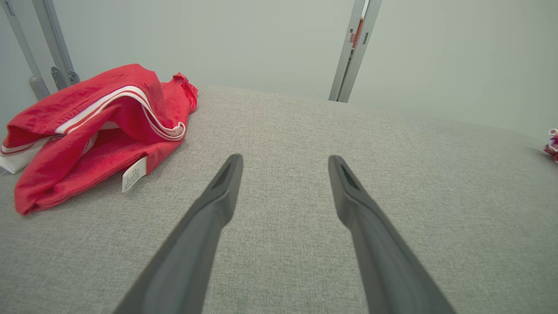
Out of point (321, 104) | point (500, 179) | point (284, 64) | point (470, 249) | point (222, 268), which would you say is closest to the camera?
point (222, 268)

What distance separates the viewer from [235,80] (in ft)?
2.546

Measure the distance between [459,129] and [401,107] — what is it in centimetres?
39.2

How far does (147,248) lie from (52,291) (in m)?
0.068

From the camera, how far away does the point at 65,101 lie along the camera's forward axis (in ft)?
0.696

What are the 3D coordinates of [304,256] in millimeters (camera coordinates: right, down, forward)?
(23, 95, 187)

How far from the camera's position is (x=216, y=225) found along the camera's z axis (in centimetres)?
7.5

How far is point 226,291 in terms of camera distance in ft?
0.530

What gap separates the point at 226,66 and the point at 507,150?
2.583ft

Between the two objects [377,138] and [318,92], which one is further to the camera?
[318,92]

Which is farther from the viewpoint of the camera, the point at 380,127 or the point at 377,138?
the point at 380,127

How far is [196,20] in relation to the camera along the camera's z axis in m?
0.669

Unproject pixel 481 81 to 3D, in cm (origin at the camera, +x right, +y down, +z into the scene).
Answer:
(74.7, -25.0, 75.2)

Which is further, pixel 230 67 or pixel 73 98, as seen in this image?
pixel 230 67

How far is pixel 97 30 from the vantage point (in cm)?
68.7

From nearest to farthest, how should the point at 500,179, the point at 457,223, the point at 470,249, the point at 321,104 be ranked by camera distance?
the point at 470,249 → the point at 457,223 → the point at 500,179 → the point at 321,104

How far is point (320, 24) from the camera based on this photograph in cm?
66.6

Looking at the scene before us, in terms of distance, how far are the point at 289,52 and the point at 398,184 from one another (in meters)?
0.594

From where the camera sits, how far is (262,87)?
0.786 m

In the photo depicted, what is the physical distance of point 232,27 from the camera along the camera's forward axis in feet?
2.221

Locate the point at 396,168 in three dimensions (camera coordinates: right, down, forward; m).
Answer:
(0.162, 0.026, 0.293)

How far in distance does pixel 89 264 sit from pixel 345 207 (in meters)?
0.204

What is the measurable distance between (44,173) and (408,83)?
0.940 metres
